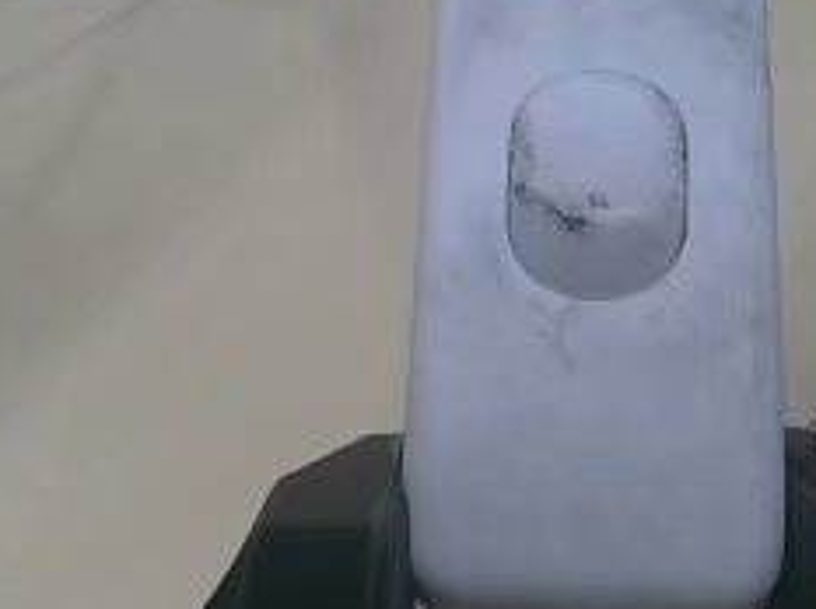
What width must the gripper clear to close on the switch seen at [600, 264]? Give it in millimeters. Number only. 11
